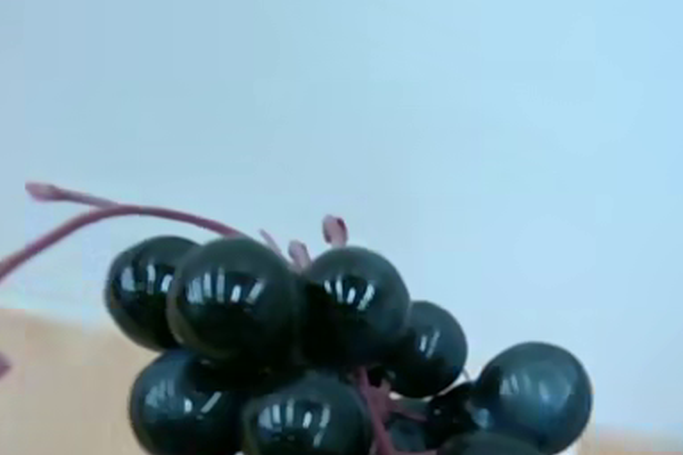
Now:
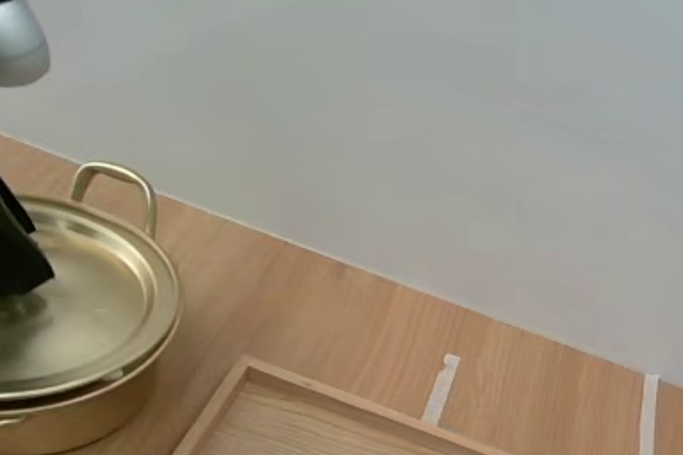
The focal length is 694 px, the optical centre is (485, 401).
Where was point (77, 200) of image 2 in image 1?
out of view
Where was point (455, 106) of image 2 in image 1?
[157, 42]
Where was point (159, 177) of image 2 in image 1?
out of view
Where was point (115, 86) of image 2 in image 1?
out of view
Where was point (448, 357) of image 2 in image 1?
out of view
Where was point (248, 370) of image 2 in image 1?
out of view
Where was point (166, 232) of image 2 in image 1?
out of view
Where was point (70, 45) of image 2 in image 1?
out of view
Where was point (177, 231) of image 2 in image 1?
out of view
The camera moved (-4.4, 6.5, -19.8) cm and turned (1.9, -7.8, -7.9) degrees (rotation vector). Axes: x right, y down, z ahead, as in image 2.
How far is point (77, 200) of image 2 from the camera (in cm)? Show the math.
In image 1: out of view, so can't triangulate
Estimated depth: about 43.8 cm
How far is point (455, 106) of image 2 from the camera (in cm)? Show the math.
In image 1: (157, 42)
Lens distortion: small
Without the rotation = (157, 42) rotated by (-1.9, 7.8, 7.9) degrees = (317, 54)
Disparity in x = 317 - 455 = -138 px
Pixels from centre = 317 - 485 = -168 px
Depth = (focal length * move right - pixels from centre * move ahead) / disparity = (694 * (-4.4) - (-168) * (-19.8)) / (-138) = (-3053.6 - 3326.4) / (-138) = -6380 / (-138) = 46.2 cm
